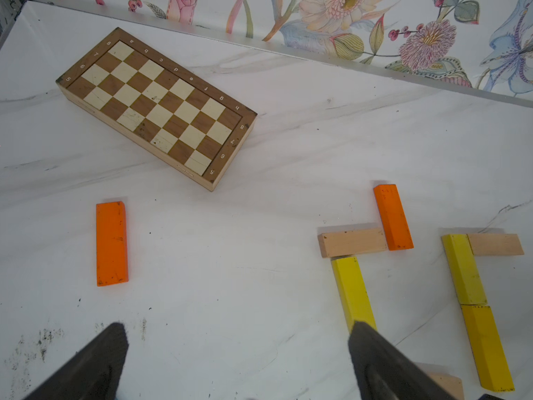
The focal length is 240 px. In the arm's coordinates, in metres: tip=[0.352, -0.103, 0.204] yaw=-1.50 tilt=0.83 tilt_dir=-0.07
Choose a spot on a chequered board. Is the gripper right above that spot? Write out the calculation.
Chequered board: pixel (158, 104)
Where the gripper would land: (215, 310)
Gap right in the image ~ -0.084 m
Gap up in the image ~ 0.238 m
Image right, in the arm's axes = (cos(yaw), sin(yaw)) = (cos(-1.50), sin(-1.50)) = (0.071, -0.997)
Image up, in the arm's axes = (-sin(yaw), cos(yaw)) = (0.997, 0.071)
Move = gap right * image right + gap up * image up = -0.084 * (0.071, -0.997) + 0.238 * (0.997, 0.071) = (0.231, 0.101) m
Target = tip + move = (0.352, -0.103) + (0.231, 0.101) = (0.583, -0.002) m
Distance to move = sqrt(0.231**2 + 0.101**2) = 0.252 m
Lined up (within 0.02 m)? 0.252 >= 0.02, so no
